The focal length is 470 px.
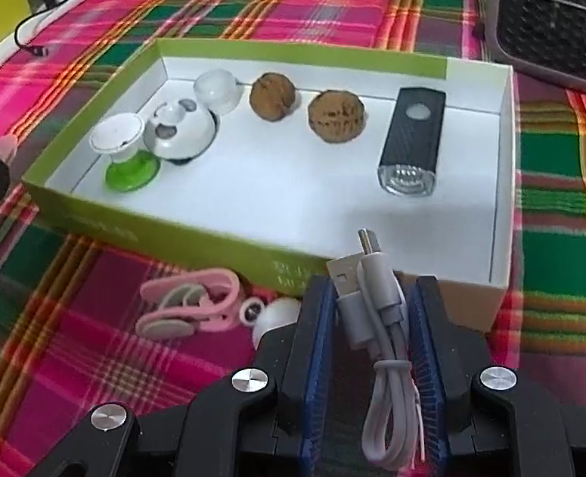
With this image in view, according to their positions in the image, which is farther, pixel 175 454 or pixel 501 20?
pixel 501 20

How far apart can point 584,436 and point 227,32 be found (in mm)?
371

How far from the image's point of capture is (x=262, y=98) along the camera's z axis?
0.855ft

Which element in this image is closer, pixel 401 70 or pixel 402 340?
pixel 402 340

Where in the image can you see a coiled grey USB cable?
(373, 330)

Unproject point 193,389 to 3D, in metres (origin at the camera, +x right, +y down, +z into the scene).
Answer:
(-0.042, 0.062, 0.182)

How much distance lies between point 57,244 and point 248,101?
0.486 ft

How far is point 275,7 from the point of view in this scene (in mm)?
375

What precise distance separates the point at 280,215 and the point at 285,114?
7.9cm

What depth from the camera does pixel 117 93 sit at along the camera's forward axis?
27.6 cm

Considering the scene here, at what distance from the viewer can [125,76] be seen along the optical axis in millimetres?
279

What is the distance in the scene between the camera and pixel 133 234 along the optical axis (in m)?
0.207

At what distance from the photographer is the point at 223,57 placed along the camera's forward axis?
0.289 metres

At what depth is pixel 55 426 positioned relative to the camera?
176 mm

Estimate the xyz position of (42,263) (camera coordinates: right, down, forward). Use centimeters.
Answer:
(-14.0, 1.8, 23.4)

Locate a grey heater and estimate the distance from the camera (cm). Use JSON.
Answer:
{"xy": [581, 0], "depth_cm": 20.6}

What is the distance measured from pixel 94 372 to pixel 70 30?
1.276 feet

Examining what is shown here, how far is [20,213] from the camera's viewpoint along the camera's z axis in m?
0.261

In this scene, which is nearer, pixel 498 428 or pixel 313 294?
pixel 498 428
